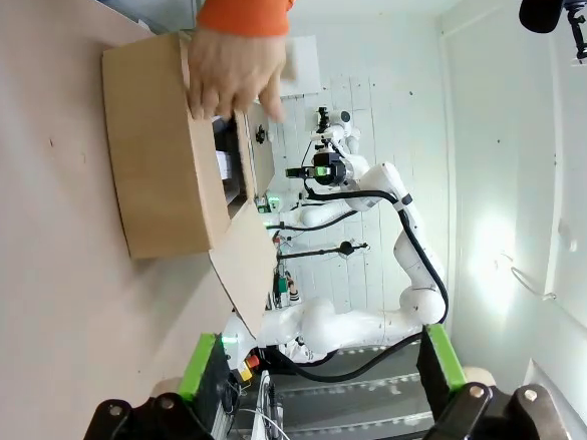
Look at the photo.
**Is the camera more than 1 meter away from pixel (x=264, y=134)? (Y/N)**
Y

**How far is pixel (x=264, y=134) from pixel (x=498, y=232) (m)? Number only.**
1.87

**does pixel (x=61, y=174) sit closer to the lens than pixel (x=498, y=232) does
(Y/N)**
Y

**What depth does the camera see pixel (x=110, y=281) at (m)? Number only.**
0.35

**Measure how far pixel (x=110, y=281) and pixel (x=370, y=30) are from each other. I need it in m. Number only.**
3.21

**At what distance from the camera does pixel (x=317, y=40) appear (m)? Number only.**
2.99

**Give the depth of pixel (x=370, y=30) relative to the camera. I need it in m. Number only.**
2.89

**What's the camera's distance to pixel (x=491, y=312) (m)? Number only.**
2.65

